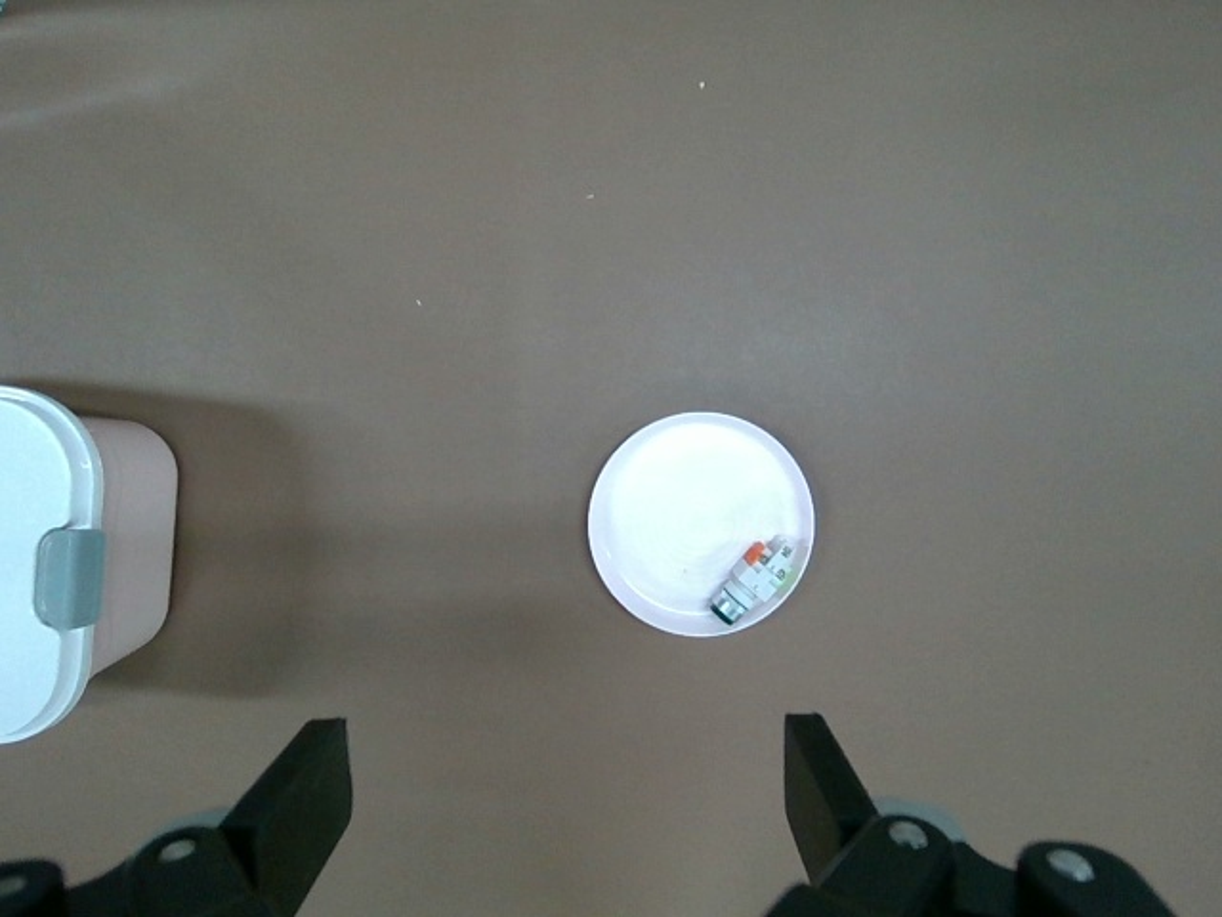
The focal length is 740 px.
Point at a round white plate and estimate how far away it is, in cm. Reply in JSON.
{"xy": [697, 486], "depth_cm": 61.5}
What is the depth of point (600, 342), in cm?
61.3
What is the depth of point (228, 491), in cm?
62.8
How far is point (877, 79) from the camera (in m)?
0.595
